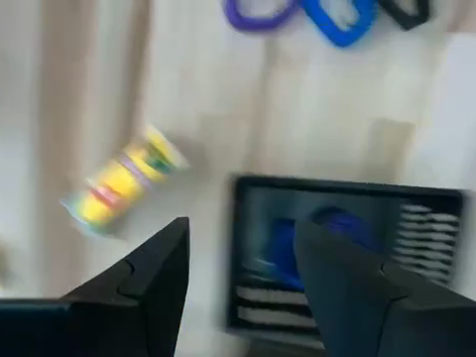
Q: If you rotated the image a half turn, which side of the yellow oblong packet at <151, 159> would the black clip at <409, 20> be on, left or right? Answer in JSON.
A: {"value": "left"}
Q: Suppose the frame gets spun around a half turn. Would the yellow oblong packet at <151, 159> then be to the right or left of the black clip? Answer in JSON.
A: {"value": "right"}
